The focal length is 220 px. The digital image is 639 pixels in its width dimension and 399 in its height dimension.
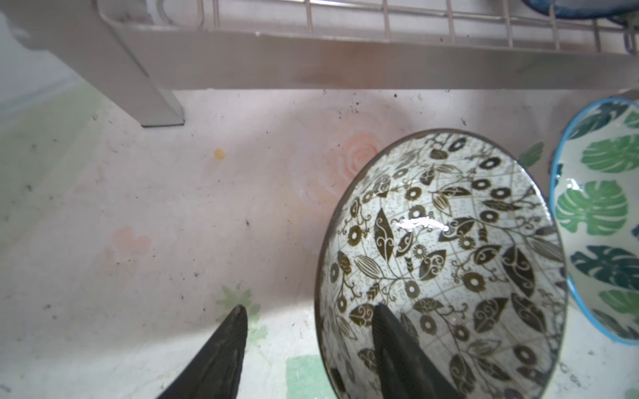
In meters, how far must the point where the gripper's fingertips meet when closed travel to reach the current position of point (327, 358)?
0.02

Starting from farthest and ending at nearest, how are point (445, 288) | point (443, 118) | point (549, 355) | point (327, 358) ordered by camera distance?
point (443, 118) → point (445, 288) → point (549, 355) → point (327, 358)

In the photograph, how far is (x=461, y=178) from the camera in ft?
0.38

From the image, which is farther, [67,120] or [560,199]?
[560,199]

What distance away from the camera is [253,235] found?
4.95 inches

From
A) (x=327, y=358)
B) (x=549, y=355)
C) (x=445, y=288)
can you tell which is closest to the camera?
(x=327, y=358)

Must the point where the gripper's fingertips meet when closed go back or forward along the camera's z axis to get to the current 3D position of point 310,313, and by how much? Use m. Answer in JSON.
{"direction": "forward", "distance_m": 0.037}

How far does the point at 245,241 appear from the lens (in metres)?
0.12

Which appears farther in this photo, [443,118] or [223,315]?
[443,118]

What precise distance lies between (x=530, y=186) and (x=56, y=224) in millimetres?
220

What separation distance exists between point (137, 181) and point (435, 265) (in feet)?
0.57

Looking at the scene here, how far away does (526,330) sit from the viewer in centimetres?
10.6

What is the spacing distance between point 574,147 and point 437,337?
0.503ft

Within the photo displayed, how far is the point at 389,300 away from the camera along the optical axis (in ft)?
0.43

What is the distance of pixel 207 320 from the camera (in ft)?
0.39

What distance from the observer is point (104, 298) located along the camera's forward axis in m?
0.11

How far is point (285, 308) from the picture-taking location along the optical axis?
0.417ft

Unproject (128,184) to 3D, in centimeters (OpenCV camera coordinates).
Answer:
(-9.2, -0.4, 11.3)

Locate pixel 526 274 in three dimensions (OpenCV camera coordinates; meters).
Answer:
(0.107, 0.038, 0.111)

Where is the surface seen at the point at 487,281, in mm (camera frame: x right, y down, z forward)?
(98, 46, 125)

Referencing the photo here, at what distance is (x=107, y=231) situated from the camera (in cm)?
11.0

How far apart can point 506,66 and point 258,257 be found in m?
0.15

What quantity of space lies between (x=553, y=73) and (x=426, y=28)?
3.31 inches

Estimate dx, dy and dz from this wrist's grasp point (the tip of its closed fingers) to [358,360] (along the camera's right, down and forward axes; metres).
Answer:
(0.022, 0.020, 0.006)

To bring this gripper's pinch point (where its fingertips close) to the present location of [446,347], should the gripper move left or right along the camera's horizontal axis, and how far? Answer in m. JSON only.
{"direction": "right", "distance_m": 0.073}

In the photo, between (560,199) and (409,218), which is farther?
(560,199)

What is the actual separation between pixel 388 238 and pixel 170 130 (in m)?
0.14
